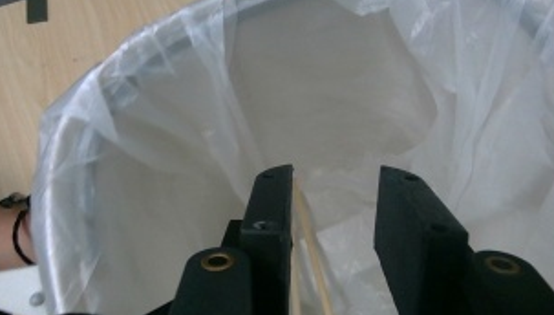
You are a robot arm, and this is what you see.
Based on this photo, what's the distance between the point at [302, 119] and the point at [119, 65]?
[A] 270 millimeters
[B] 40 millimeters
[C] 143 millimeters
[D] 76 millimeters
C
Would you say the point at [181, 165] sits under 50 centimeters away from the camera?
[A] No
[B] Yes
B
